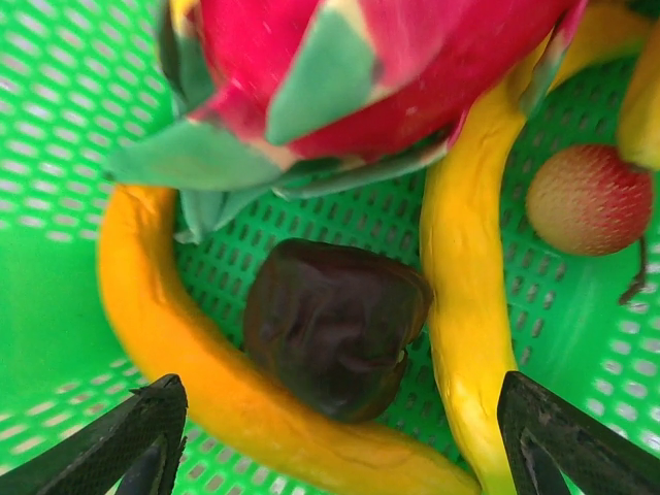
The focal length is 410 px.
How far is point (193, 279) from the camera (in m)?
0.180
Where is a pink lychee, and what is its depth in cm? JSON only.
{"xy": [588, 199], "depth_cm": 12.5}
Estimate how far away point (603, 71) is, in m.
0.156
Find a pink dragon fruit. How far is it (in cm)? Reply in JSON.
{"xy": [360, 72], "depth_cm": 8.2}
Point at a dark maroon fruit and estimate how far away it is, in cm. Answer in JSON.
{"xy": [336, 340], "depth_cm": 11.0}
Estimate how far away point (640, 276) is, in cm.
14.3
